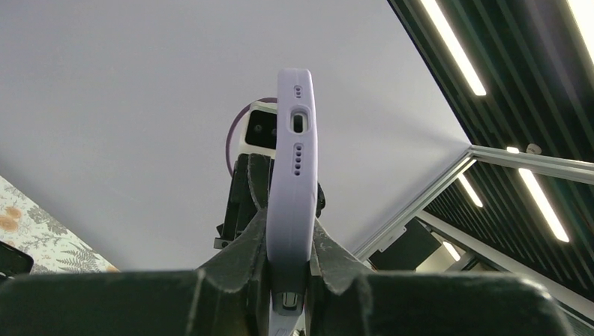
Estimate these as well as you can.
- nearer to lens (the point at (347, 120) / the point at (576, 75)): the point at (347, 120)
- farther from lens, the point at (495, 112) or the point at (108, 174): the point at (495, 112)
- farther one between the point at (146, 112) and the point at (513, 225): the point at (513, 225)
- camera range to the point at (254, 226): 5 in
